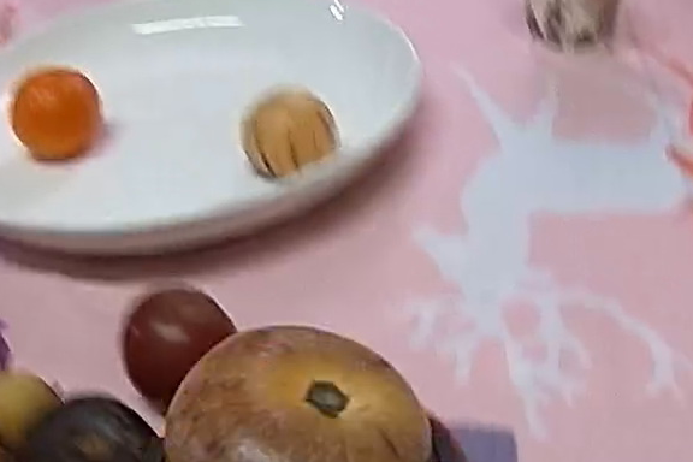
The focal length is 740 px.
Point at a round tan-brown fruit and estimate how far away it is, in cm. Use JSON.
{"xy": [298, 449], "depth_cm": 9.7}
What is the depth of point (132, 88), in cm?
40.7
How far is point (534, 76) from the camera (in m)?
0.39
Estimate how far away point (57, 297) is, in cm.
28.2
